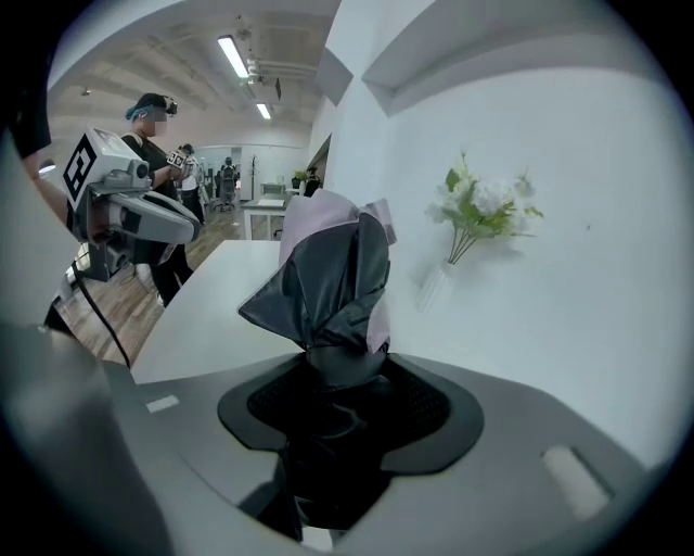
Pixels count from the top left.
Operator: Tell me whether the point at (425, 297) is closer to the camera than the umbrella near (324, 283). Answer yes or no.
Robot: no
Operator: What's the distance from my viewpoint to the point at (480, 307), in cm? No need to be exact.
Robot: The depth is 28 cm.
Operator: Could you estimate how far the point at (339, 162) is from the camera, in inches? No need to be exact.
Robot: The camera is 25 in from the point at (339, 162).
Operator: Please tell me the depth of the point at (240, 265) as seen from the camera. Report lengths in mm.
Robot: Roughly 384 mm.
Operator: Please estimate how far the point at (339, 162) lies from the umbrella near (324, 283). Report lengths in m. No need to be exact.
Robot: About 0.73 m.
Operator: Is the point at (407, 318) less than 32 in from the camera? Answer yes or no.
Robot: yes
